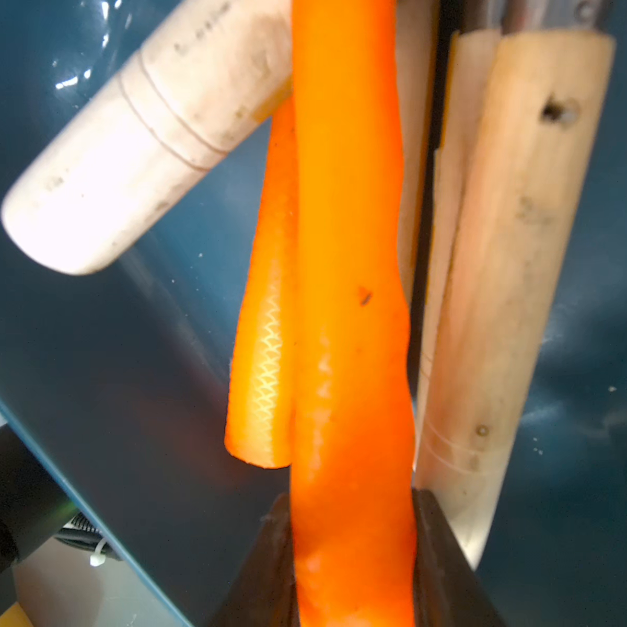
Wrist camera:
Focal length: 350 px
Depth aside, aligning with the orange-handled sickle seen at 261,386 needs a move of 3.7 cm left and 0.4 cm up.
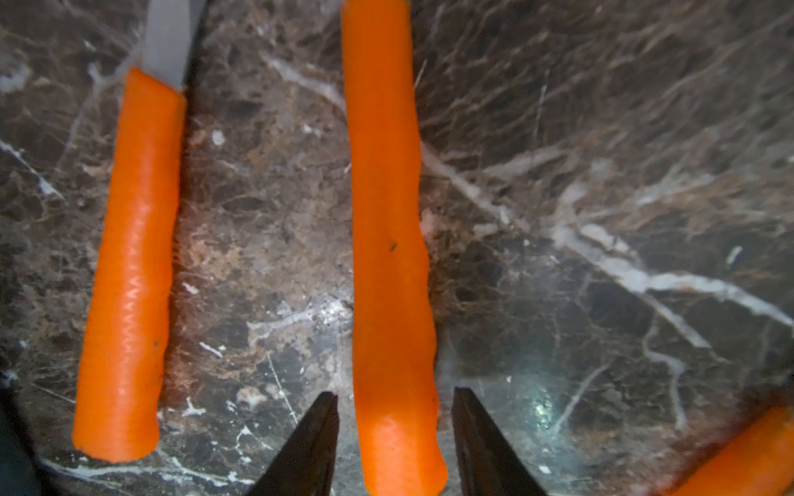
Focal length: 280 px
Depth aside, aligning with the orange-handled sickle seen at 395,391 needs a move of 0.1 cm left and 1.1 cm up.
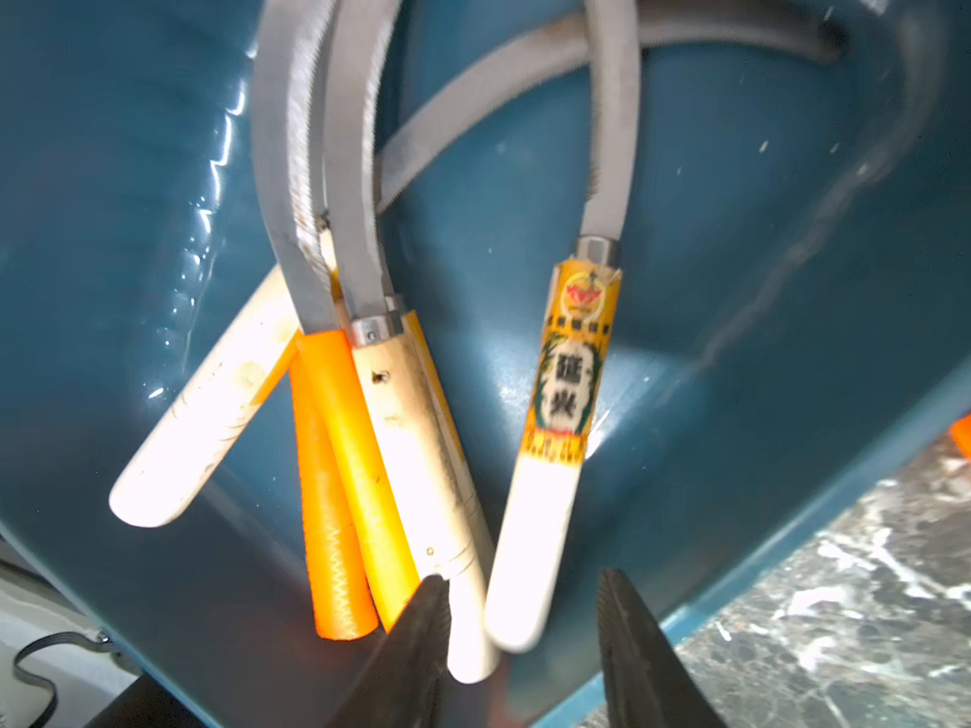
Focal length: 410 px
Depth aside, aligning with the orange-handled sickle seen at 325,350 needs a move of 6.9 cm left and 2.9 cm up.
